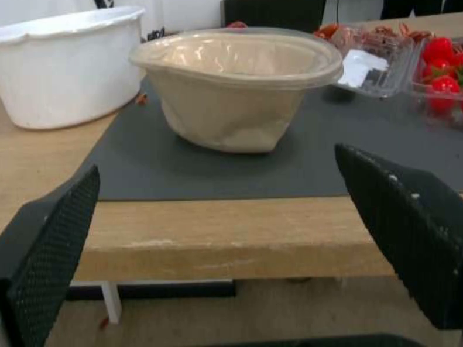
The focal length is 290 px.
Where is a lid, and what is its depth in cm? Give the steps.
Pixel: (271, 58)
Endpoints: (134, 49), (341, 62)
Apparent size = √((341 − 134)² + (62 − 49)²) = 207 px
True size ≈ 20.4 cm
Depth = focal length × true size ÷ apparent size = 290 × 20.4 ÷ 207 = 28.6 cm
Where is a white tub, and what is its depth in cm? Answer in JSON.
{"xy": [62, 71], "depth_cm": 32.6}
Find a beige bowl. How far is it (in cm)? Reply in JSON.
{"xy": [232, 87], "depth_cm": 20.7}
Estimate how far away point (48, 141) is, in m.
0.338
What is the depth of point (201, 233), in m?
0.193
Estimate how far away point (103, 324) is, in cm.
106.4
